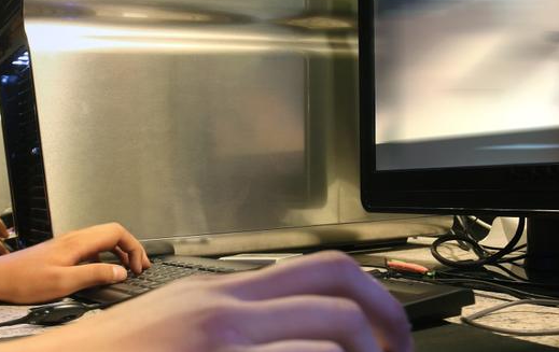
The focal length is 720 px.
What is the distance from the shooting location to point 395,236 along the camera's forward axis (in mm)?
1032

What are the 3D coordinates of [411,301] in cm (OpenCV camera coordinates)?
(9, 8, 48)

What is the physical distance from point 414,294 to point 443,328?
0.03m

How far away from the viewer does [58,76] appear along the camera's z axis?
2.65 feet

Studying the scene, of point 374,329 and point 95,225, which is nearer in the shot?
point 374,329

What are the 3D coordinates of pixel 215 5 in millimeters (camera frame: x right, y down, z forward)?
(-80, -214, 903)

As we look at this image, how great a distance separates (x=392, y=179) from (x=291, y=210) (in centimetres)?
21

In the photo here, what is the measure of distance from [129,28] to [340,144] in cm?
32

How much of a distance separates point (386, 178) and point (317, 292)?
514 millimetres

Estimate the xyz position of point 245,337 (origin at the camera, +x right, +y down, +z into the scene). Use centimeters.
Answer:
(-1, 6, 25)

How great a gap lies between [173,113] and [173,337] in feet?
2.11

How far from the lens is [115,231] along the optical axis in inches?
28.3

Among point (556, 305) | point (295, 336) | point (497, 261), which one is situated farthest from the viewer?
point (497, 261)

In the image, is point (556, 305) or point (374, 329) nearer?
point (374, 329)

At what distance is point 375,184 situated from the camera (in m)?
0.80

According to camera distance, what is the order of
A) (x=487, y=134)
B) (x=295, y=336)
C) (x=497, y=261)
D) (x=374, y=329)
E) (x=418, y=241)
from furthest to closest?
(x=418, y=241)
(x=497, y=261)
(x=487, y=134)
(x=374, y=329)
(x=295, y=336)

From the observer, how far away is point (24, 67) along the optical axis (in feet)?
2.73

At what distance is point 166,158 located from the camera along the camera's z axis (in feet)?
2.83

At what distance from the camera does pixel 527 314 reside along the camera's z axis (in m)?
0.52

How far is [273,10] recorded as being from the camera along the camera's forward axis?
94cm

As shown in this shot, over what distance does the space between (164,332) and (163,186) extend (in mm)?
624

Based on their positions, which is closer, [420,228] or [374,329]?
[374,329]

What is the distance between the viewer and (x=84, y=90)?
32.2 inches
